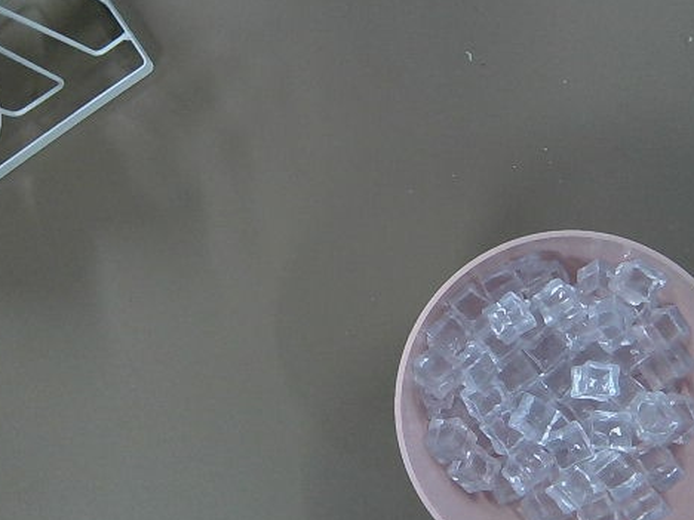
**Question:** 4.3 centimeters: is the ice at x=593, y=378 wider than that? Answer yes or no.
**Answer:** No.

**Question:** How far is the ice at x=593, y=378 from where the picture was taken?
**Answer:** Approximately 41.8 centimeters.

